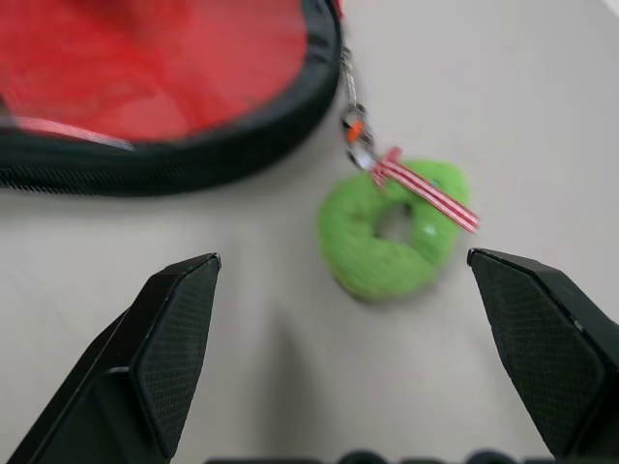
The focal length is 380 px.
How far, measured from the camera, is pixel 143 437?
6.5 centimetres

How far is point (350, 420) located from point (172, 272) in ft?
0.280

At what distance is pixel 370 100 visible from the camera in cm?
18.9

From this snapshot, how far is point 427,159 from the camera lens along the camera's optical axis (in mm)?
178

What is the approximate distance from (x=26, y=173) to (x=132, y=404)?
0.354ft

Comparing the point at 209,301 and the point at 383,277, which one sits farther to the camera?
the point at 383,277

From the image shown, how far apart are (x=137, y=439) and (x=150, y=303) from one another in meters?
0.023

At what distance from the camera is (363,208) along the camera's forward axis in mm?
146

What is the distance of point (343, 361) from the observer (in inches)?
5.40

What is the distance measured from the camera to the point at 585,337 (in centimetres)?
6.2

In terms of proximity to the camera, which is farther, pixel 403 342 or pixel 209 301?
pixel 403 342

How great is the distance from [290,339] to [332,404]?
0.026 metres

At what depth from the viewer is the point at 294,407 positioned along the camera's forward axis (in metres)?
0.126

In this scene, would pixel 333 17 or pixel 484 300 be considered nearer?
pixel 484 300

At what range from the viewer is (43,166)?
0.426 feet

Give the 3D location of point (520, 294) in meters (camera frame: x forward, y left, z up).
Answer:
(0.079, -0.045, -0.013)

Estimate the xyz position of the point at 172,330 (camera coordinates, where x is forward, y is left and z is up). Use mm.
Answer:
(71, 25, -18)

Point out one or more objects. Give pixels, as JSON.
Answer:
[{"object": "green ring-shaped zipper tag", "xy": [392, 237]}]
